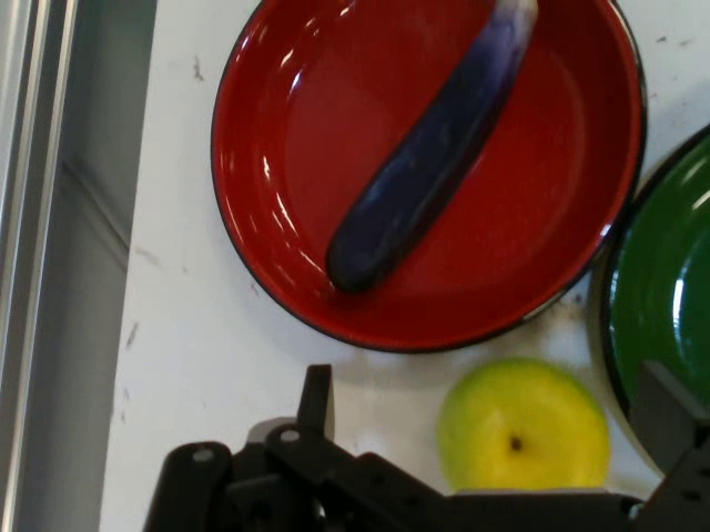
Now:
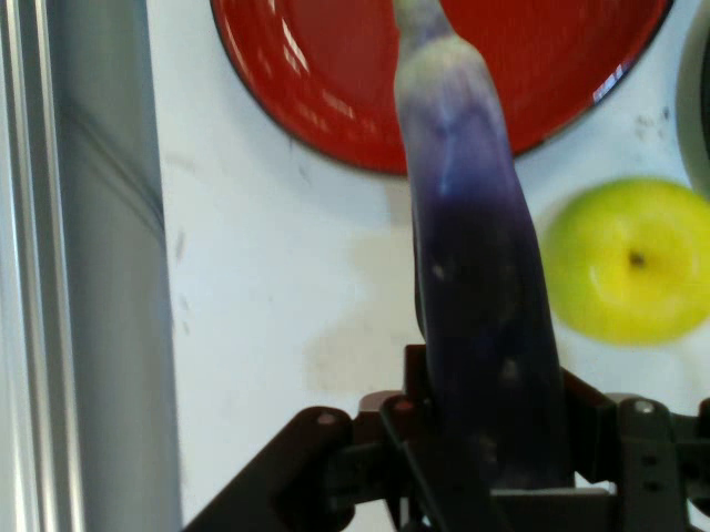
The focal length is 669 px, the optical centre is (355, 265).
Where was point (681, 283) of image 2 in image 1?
[552, 471]
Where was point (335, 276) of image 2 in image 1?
[266, 392]
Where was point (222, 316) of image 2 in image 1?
[157, 410]
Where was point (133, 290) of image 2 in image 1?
[99, 358]
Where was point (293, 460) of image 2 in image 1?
on the gripper
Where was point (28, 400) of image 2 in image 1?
out of view
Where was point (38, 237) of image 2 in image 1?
[15, 299]
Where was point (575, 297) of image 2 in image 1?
[458, 465]
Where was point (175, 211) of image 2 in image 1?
[134, 303]
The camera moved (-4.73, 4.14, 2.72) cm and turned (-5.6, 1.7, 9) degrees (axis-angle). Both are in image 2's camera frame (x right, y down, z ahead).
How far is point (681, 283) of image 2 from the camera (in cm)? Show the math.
In image 1: (552, 471)
Lens distortion: small
With the camera's turn undone = (552, 471) rotated by (5.6, -1.7, -9) degrees = (550, 370)
Disparity in x = 550 - 681 = -131 px
Pixels from centre = 550 - 355 = 195 px
Depth = (focal length × move right - pixels from centre × move ahead) / disparity = (669 × (-4.73) - 195 × 2.72) / (-131) = (-3164.37 - 530.4) / (-131) = -3694.77 / (-131) = 28.2 cm
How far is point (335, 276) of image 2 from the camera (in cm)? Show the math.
In image 1: (266, 392)
Lens distortion: small
With the camera's turn undone = (266, 392) rotated by (5.6, -1.7, -9) degrees = (263, 340)
Disparity in x = 263 - 335 = -72 px
Pixels from centre = 263 - 355 = -92 px
Depth = (focal length × move right - pixels from centre × move ahead) / disparity = (669 × (-4.73) - (-92) × 2.72) / (-72) = (-3164.37 - (-250.24)) / (-72) = -2914.13 / (-72) = 40.5 cm
